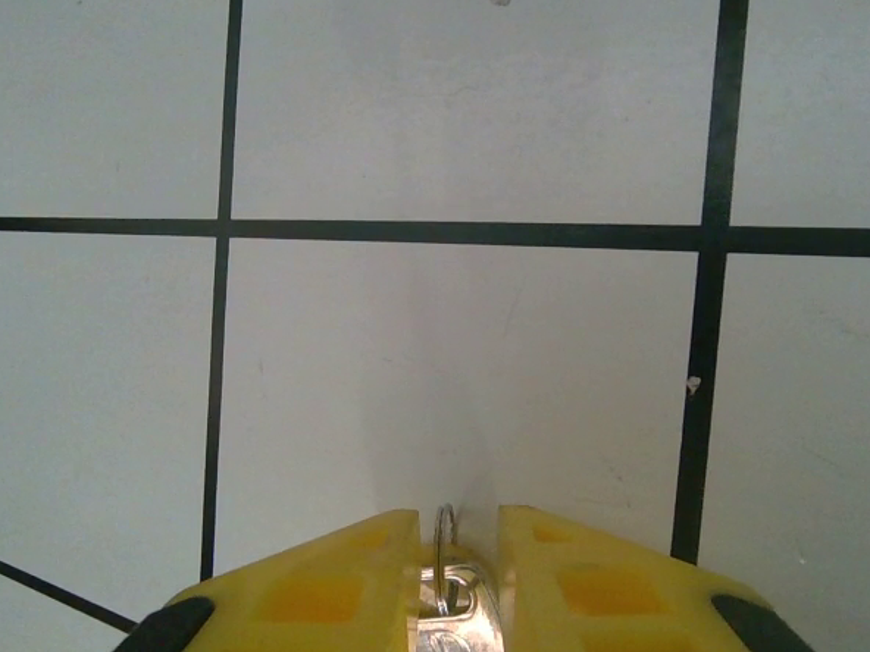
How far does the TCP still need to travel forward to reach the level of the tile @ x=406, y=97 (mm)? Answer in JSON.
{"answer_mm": 48}
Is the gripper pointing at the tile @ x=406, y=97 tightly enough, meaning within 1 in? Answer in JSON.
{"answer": false}
